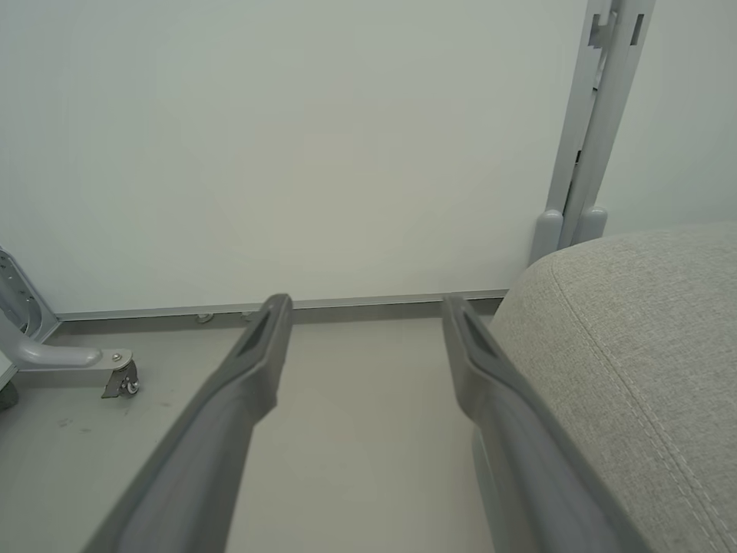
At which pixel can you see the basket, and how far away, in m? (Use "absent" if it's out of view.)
absent
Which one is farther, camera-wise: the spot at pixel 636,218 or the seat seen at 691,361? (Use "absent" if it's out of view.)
spot at pixel 636,218
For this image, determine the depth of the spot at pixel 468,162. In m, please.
0.558
